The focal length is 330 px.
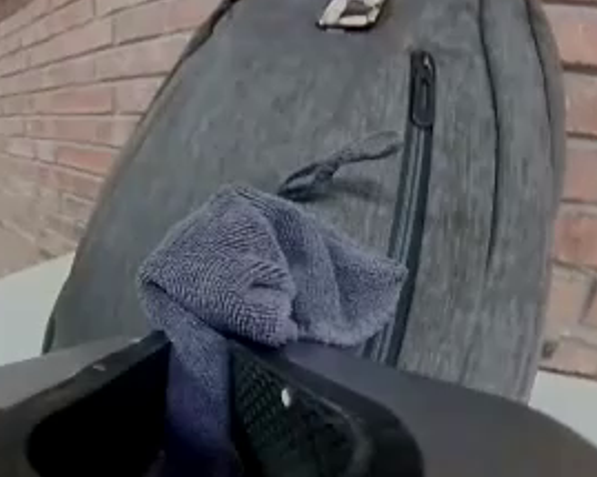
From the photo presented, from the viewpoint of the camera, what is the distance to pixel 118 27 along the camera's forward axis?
41.9cm

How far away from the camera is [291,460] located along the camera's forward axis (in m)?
0.086

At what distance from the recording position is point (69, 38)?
1.552 feet

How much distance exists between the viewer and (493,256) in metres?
0.133

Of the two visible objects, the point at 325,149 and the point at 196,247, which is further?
the point at 325,149

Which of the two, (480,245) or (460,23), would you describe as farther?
(460,23)

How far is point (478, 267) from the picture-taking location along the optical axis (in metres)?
0.131

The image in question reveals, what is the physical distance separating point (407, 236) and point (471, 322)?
41mm

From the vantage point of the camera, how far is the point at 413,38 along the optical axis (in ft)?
0.540

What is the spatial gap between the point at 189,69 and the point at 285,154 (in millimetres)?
139

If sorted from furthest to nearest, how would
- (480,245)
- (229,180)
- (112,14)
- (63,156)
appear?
1. (63,156)
2. (112,14)
3. (229,180)
4. (480,245)

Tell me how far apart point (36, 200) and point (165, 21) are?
2.061 feet

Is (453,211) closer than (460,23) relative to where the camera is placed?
Yes

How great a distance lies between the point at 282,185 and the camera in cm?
14.7

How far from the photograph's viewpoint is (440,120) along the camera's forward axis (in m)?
0.146

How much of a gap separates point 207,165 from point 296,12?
0.528 feet

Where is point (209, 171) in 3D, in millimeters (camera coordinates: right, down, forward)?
(-44, -33, 163)

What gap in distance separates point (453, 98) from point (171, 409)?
170 millimetres

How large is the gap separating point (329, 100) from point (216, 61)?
10.7cm

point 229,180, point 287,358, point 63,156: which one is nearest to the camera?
point 287,358

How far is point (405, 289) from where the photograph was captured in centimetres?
12.7

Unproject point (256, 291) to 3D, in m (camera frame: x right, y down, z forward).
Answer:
(-0.012, 0.016, 0.104)

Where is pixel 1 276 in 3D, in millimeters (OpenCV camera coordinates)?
(-1178, 214, 1036)
